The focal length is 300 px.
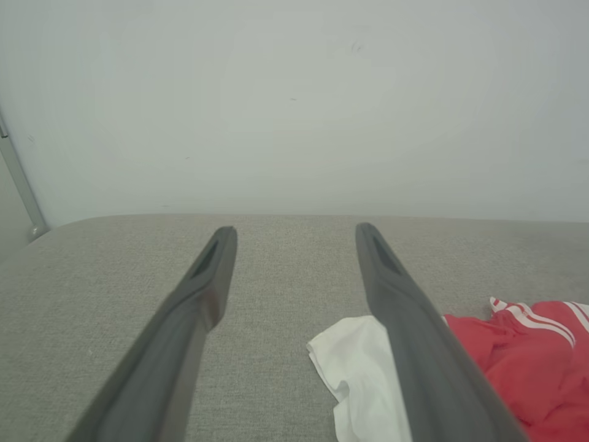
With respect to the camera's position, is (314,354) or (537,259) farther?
(537,259)

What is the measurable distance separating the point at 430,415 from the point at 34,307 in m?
0.39

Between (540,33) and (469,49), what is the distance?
5.23 inches

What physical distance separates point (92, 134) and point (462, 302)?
2.215ft

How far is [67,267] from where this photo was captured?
36.6 centimetres

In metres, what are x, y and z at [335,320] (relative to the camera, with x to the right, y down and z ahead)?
(0.038, 0.094, 0.287)

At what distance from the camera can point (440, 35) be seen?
1.623 feet

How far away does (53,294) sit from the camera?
0.33 m

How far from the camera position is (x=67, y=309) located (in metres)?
0.30

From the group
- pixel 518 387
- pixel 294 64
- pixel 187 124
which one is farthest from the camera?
pixel 187 124

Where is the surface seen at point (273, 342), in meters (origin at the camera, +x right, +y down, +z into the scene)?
(-0.018, 0.106, 0.267)

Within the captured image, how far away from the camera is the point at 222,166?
2.010ft

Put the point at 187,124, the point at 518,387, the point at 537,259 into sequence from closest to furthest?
the point at 518,387
the point at 537,259
the point at 187,124

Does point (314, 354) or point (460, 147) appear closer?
point (314, 354)

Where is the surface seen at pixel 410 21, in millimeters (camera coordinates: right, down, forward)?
(196, -340, 487)

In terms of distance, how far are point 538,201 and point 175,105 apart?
0.80m

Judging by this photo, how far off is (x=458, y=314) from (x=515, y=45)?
0.52 m

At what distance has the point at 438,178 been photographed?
0.62 meters

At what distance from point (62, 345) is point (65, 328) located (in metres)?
0.02

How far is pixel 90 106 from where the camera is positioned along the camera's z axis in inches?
21.91

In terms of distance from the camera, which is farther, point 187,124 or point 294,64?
point 187,124

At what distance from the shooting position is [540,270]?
356 millimetres

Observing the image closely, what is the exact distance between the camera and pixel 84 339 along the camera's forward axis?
0.896 feet
